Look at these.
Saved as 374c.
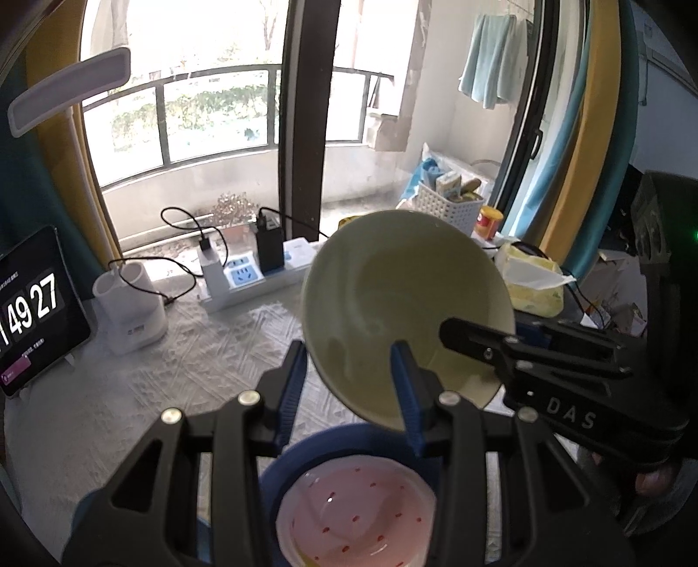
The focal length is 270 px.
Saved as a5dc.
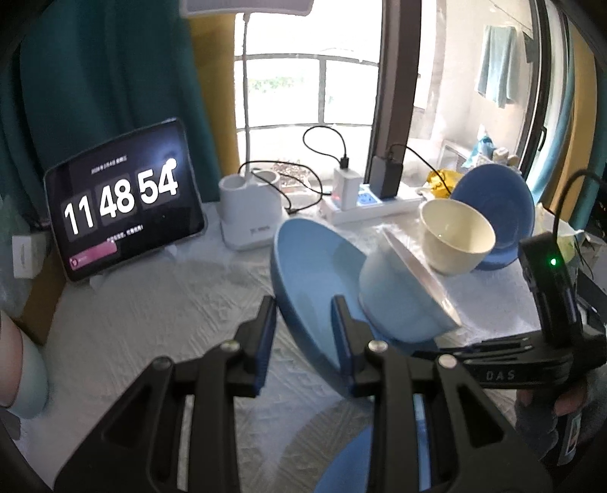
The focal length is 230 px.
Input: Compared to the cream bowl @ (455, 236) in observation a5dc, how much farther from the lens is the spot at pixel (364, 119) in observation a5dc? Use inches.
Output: 60.4in.
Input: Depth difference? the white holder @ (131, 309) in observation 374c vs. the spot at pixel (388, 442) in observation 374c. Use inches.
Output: 3.8in.
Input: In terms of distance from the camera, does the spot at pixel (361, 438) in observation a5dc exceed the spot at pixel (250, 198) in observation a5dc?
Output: No.
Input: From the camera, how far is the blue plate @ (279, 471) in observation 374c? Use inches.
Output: 5.7in.
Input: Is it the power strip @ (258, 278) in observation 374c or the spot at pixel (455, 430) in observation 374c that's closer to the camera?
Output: The spot at pixel (455, 430) in observation 374c.
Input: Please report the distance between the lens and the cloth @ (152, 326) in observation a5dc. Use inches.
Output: 8.3in.
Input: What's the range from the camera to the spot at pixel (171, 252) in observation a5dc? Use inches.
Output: 11.1in.
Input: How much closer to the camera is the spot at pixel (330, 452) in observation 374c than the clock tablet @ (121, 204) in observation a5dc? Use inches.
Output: 3.1in.
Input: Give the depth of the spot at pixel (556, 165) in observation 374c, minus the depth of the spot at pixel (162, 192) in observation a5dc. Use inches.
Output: 18.1in.
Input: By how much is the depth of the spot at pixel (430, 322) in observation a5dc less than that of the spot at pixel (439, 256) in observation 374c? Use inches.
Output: 1.5in.
